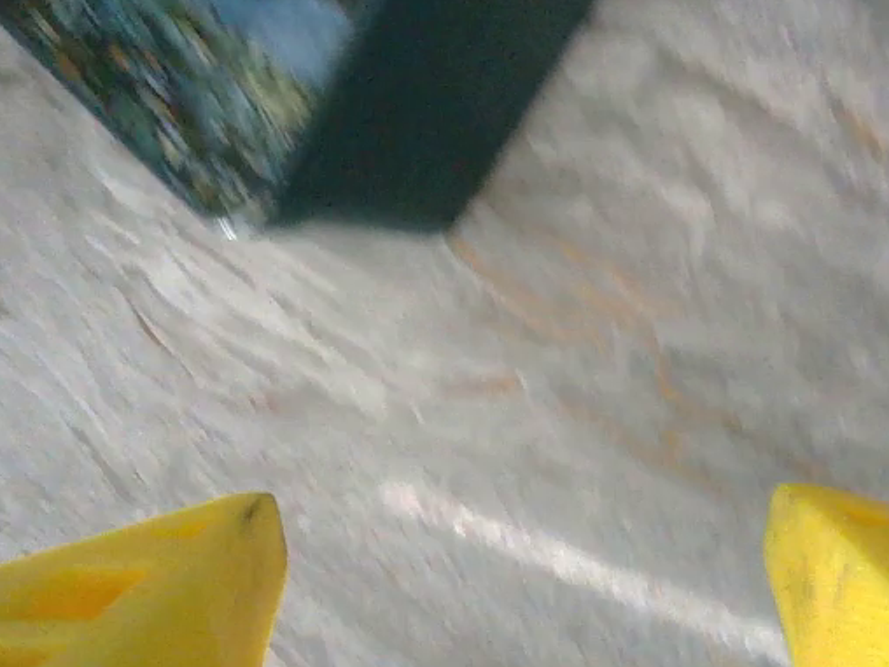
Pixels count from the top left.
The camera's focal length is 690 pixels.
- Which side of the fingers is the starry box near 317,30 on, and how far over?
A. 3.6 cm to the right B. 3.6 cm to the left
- B
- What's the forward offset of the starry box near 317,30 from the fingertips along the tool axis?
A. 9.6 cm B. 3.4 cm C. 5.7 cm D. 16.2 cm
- C
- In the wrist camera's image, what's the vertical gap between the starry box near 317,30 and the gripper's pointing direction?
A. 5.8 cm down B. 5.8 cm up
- B
